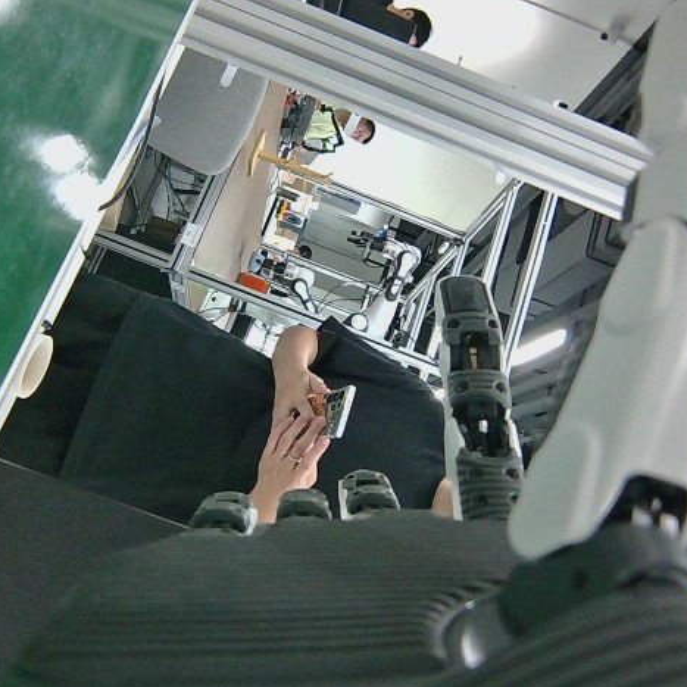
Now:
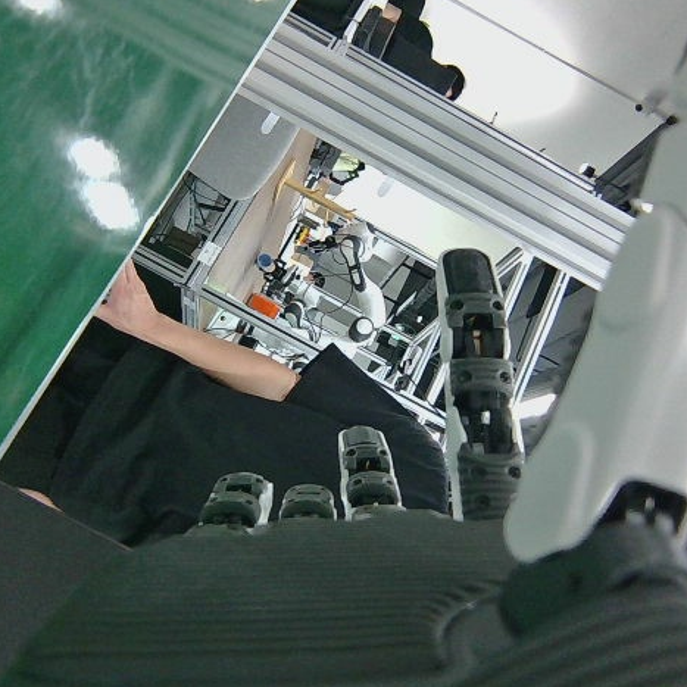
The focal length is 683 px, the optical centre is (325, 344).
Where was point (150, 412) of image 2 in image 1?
[152, 391]
